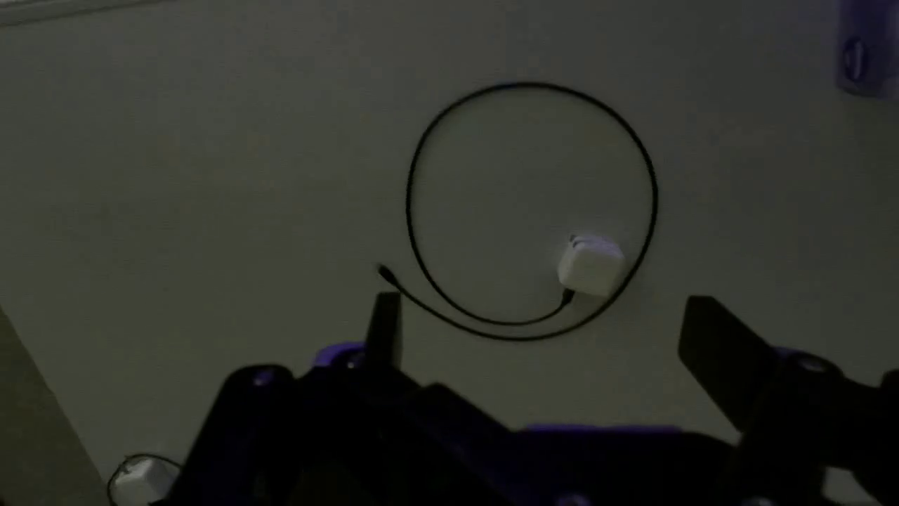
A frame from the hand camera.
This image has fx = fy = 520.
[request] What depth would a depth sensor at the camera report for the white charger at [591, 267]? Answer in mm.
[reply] 441mm
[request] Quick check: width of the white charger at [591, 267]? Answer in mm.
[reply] 55mm
